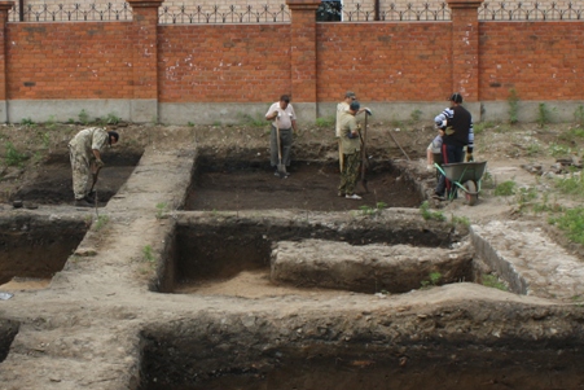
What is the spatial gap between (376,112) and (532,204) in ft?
19.5

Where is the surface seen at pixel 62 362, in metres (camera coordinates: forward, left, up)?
(6.20, 1.44, -1.05)

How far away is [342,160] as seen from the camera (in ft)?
46.3

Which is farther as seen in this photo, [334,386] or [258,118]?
[258,118]

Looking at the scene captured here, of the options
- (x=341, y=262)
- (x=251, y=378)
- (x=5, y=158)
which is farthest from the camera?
(x=5, y=158)

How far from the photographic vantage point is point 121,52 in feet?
53.6

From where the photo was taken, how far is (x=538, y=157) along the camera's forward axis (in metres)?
14.8

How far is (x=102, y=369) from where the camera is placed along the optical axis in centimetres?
604

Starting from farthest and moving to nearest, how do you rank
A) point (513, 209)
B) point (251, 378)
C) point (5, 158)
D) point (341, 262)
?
point (5, 158), point (513, 209), point (341, 262), point (251, 378)

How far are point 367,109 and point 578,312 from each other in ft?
25.3

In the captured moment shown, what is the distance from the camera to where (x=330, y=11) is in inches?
780

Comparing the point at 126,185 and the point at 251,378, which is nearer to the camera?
the point at 251,378

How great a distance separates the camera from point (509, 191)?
39.4 feet

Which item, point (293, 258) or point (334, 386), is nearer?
point (334, 386)

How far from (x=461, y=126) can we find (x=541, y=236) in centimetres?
314

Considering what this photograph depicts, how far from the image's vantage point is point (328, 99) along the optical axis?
1669 cm

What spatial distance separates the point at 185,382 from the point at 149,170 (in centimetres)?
732

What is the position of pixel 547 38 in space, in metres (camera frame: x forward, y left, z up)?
(16.83, -4.10, 2.56)

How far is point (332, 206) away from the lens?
13.2 meters

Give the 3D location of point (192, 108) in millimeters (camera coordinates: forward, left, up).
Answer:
(16589, 1667, 1451)

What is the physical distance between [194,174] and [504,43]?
18.9 ft

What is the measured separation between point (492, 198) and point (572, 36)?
5.84 metres

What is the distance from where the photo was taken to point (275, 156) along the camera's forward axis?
15384 mm
